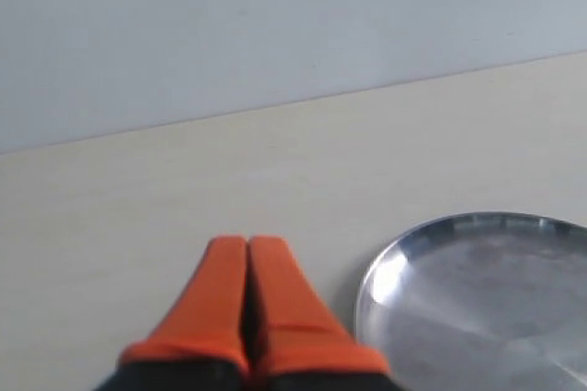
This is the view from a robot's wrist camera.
Q: lateral offset of the plate at pixel <494, 311> from the end effector's fingertips. Answer in m. No need to be exact. Return JSON. Count right as positive.
A: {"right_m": 0.18}
Q: How far does the hand need to go straight ahead to be even with the plate at pixel <494, 311> (m)? No need to be exact. Return JSON.
A: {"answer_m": 0.28}
Q: vertical offset of the plate at pixel <494, 311> from the tool axis in the tool frame (m)? No need to be exact. Return JSON. Count up as positive.
A: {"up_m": -0.22}
